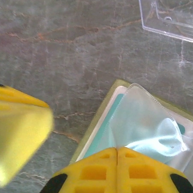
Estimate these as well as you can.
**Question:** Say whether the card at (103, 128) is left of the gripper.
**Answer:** Yes.

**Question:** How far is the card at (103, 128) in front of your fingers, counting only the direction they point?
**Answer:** Estimated 0.041 m.

